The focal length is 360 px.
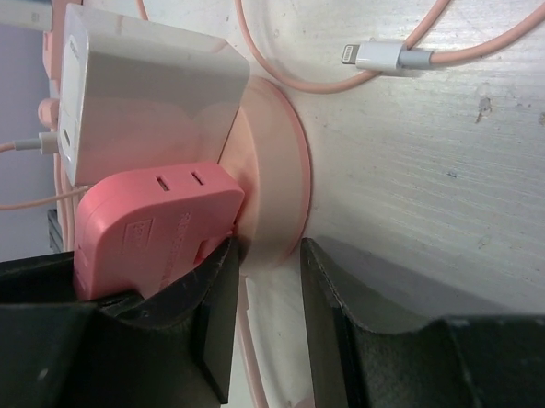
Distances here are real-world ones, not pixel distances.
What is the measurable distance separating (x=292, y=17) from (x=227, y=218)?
9.0 cm

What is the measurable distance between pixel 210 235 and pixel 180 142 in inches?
1.43

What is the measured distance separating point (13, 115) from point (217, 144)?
1.961 feet

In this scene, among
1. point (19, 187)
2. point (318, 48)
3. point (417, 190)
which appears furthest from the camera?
point (19, 187)

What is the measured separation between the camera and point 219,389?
3.65 inches

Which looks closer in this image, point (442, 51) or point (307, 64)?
point (442, 51)

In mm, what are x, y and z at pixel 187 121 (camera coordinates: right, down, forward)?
(-30, -29, 129)

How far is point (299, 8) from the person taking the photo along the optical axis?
0.149 meters

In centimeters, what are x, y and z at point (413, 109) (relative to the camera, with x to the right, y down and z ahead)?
(4.6, -3.1, 11.7)

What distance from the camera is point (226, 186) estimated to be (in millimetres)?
130

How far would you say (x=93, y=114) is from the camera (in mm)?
108

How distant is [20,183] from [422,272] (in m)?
0.692

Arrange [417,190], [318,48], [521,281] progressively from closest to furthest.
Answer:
[521,281]
[417,190]
[318,48]

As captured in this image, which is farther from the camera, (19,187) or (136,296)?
(19,187)

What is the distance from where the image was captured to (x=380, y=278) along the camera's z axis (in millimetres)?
133

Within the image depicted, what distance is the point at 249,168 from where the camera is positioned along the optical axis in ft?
0.455

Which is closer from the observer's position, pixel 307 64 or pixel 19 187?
pixel 307 64

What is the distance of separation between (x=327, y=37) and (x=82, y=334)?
0.138 m

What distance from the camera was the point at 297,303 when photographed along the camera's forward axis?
0.170 m

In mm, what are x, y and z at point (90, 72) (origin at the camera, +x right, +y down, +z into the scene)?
(-50, -36, 99)

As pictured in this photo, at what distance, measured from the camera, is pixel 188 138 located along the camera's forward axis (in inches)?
5.26

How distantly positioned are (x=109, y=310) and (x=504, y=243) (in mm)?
123

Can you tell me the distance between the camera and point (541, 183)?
92mm
